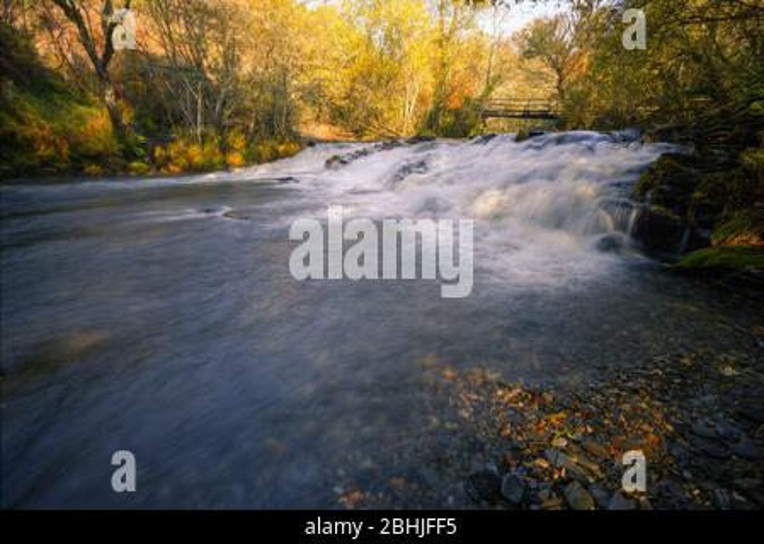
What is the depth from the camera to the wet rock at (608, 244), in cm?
513.7
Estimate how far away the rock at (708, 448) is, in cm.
178.7
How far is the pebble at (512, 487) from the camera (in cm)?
161.3
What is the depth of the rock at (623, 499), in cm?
152.8
